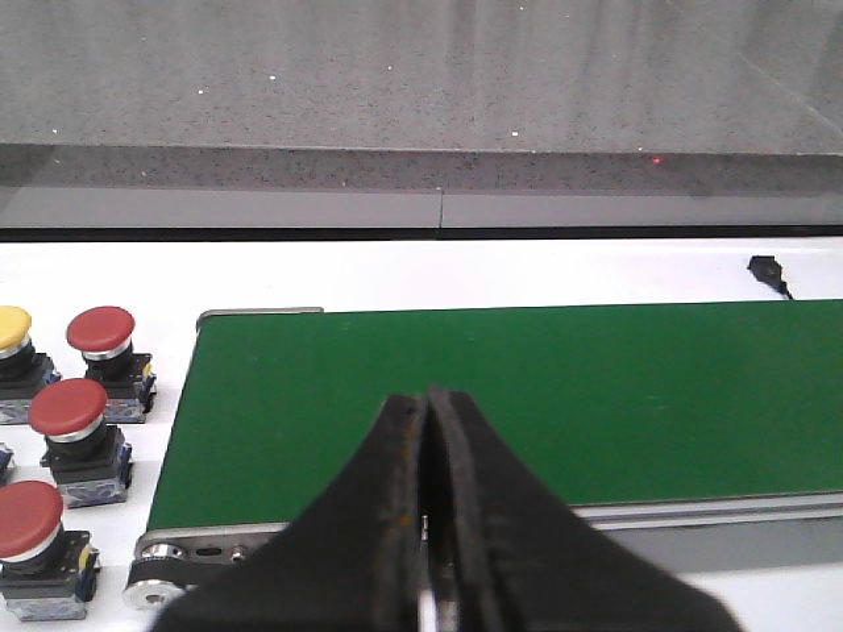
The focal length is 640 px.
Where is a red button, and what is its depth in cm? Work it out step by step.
Pixel: (30, 503)
Opposite edges: (31, 481), (31, 548)
Size in the image = 548 - 481 = 67 px
Physical size: about 3.2 cm
Depth = focal length * physical size / size in the image = 640 * 3.2 / 67 = 30.6 cm
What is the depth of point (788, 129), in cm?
61.5
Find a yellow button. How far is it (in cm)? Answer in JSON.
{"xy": [16, 321], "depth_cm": 39.3}
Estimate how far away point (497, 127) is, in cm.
59.2
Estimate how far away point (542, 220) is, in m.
0.619
